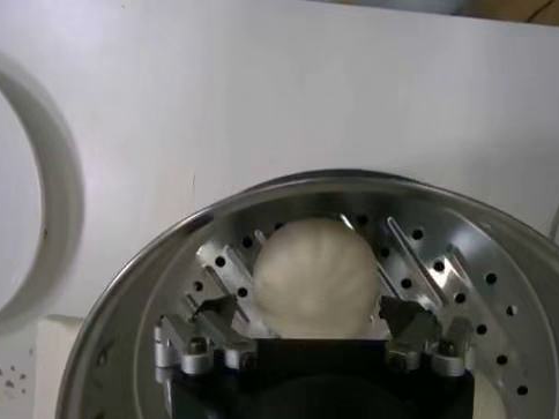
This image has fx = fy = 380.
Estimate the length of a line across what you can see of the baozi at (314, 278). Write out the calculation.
Real span ≈ 7.5 cm
Opposite edges: (253, 278), (378, 278)
Apparent span = 378 − 253 = 125 px
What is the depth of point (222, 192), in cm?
39.3
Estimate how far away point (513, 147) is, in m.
0.365
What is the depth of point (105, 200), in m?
0.403
